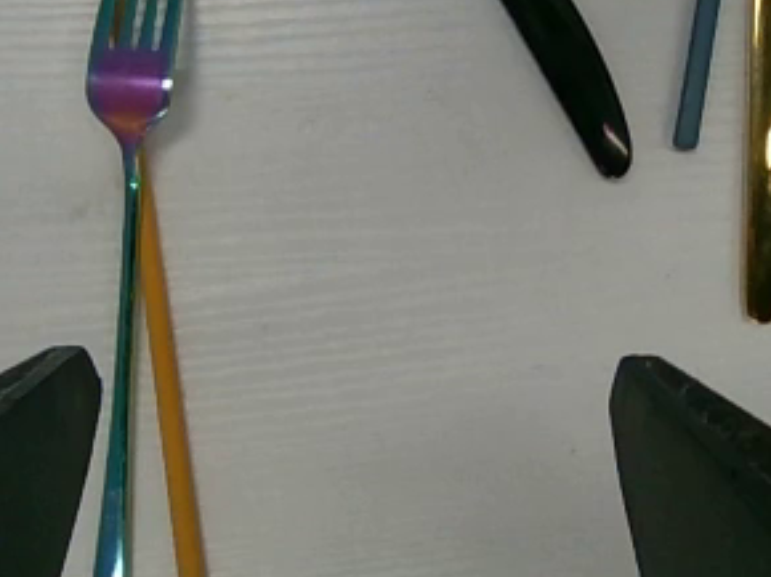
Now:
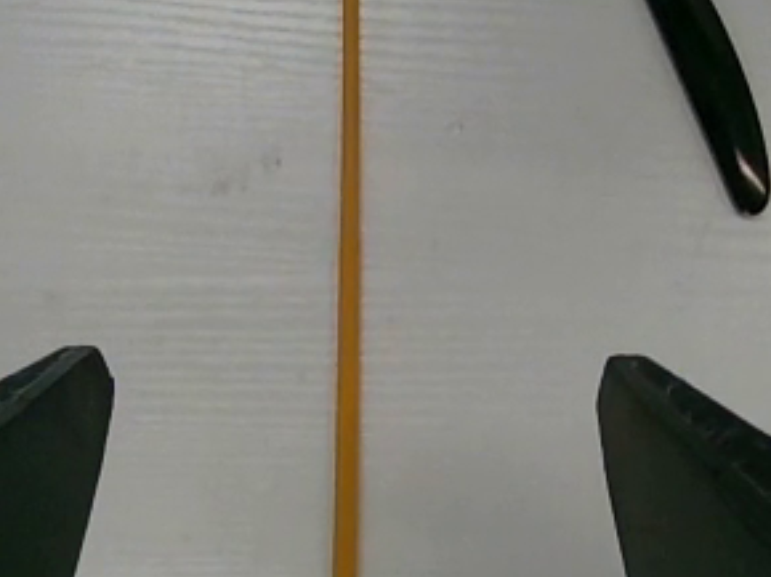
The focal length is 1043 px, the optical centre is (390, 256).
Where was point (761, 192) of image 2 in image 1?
[624, 155]
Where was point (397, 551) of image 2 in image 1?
[301, 557]
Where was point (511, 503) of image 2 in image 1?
[409, 496]
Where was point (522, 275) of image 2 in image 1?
[392, 266]
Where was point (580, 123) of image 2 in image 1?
[433, 106]
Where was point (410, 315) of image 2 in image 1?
[284, 319]
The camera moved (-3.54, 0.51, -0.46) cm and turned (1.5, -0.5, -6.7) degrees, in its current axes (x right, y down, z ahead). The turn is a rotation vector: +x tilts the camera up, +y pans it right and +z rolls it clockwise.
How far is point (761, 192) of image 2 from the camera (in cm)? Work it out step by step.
Match in image 1: (624, 155)
Lens distortion: small
Without the rotation = (624, 155) rotated by (-1.5, 0.5, 6.7) degrees = (642, 211)
Parallax in x = 642 - 761 = -119 px
Pixels from centre = 642 - 390 = 252 px
Depth = (focal length · move right - pixels from centre · move ahead) / parallax = (1043 · (-3.54) - 252 · (-0.46)) / (-119) = (-3692.22 - (-115.92)) / (-119) = -3576.3 / (-119) = 30.1 cm
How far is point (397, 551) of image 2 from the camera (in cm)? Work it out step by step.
Match in image 1: (301, 557)
Lens distortion: small
Without the rotation = (301, 557) rotated by (-1.5, 0.5, 6.7) degrees = (273, 574)
Parallax in x = 273 - 397 = -124 px
Pixels from centre = 273 - 390 = -117 px
Depth = (focal length · move right - pixels from centre · move ahead) / parallax = (1043 · (-3.54) - (-117) · (-0.46)) / (-124) = (-3692.22 - 53.82) / (-124) = -3746.04 / (-124) = 30.2 cm
